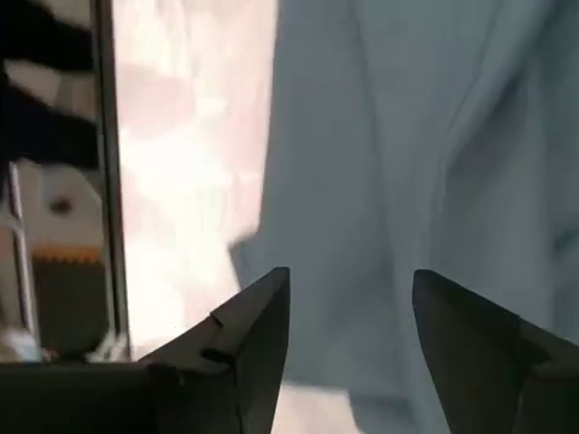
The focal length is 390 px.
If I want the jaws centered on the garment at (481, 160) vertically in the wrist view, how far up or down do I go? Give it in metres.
0.017 metres up
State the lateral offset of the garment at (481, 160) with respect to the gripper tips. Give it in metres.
0.068 metres to the right
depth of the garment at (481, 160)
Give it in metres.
About 0.184 metres
